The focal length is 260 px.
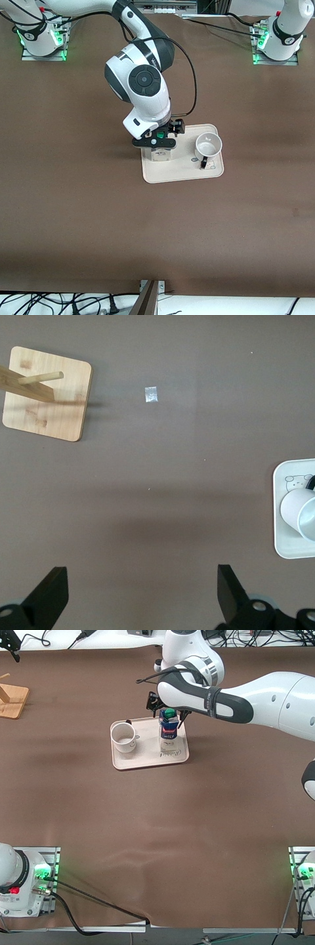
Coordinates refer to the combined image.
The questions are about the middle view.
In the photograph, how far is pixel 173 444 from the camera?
0.528m

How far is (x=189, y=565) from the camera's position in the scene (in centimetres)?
56.2

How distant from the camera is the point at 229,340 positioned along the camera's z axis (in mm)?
501

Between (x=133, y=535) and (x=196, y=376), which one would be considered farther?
(x=133, y=535)

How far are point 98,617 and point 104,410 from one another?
1.526 feet

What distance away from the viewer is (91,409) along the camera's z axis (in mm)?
520

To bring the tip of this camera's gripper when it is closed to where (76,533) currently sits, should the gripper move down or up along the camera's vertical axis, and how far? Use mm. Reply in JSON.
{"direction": "down", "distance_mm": 70}

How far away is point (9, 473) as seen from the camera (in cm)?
53.9

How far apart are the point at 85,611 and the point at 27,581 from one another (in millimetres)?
149

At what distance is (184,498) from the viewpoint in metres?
0.543

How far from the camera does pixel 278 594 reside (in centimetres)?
56.9

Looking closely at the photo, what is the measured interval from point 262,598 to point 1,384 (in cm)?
64.9

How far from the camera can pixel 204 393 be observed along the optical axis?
514 millimetres

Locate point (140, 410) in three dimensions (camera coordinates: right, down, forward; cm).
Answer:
(-3.5, -12.6, 51.9)

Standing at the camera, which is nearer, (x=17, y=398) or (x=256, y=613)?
(x=256, y=613)

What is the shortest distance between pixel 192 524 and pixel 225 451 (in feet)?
0.560

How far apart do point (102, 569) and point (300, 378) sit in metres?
0.582

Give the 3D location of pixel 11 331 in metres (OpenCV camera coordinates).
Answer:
(-0.287, -0.277, 0.502)

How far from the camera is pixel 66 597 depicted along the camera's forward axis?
14.8 centimetres

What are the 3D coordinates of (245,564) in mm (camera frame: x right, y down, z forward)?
(197, 204, 561)

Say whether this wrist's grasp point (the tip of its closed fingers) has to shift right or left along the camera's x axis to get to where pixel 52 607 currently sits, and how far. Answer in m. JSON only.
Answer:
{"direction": "left", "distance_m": 0.045}

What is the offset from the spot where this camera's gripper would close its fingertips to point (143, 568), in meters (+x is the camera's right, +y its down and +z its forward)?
(-0.021, 0.149, 0.400)

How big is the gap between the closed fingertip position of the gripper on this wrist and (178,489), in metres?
0.382

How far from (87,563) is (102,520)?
105 mm

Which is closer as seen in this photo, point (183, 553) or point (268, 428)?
point (268, 428)
